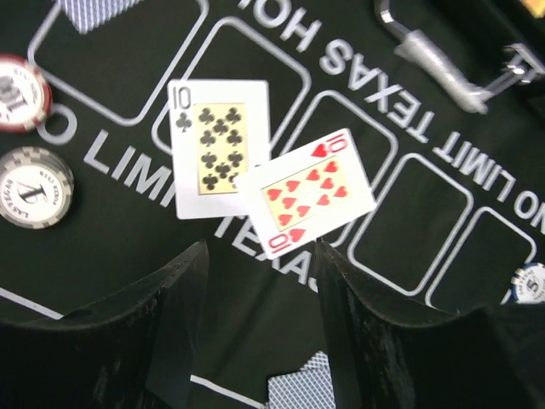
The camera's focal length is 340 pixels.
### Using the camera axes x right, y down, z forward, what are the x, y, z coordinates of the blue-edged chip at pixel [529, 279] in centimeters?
21.4, 6.1, 27.8

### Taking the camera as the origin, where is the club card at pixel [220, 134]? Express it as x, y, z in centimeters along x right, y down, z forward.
-3.5, -4.7, 21.7

